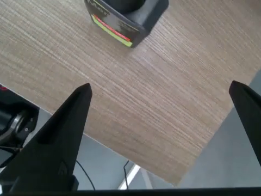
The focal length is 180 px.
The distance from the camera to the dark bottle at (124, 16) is one hundred forty-eight millimetres.
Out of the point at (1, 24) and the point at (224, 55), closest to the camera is the point at (1, 24).
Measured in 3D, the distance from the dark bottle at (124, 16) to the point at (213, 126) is two hundred sixteen millimetres.
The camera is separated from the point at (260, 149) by eighty-six millimetres.
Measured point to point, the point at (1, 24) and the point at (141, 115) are two hundred five millimetres apart.
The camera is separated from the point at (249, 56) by two hundred sixty-one millimetres.
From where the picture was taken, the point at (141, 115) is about two hundred sixty-three millimetres away.
